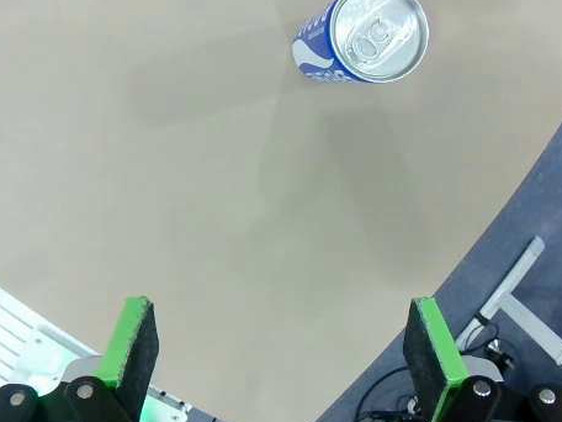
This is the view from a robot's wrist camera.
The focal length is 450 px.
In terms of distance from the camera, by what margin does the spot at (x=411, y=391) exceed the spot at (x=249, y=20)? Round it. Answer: Around 127 centimetres, I think.
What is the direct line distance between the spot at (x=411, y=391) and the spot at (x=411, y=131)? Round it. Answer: Just about 151 centimetres.
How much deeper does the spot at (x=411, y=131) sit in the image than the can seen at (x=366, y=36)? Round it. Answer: That's about 15 centimetres.
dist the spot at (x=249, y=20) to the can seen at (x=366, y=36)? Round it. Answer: It comes to 14 centimetres.
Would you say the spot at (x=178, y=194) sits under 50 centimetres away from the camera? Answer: yes
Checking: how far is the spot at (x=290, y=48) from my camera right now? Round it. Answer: Somewhere near 33 centimetres.
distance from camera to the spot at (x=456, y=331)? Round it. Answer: Close to 152 centimetres.
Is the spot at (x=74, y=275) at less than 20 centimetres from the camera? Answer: no
